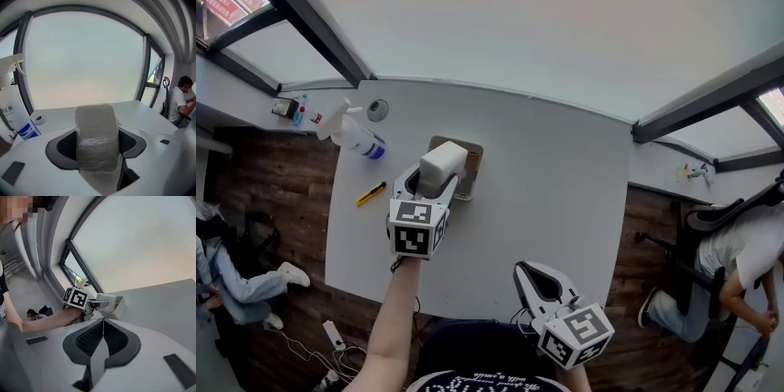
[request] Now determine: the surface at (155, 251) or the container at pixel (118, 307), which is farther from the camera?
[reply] surface at (155, 251)
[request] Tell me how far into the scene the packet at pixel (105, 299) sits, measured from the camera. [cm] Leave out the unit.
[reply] 32.0
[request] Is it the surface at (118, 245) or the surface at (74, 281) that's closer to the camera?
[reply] surface at (118, 245)
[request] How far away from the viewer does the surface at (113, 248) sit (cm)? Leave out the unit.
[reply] 63.3
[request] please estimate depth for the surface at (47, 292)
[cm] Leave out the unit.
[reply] 222.7
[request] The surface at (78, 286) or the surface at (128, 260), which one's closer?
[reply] surface at (78, 286)
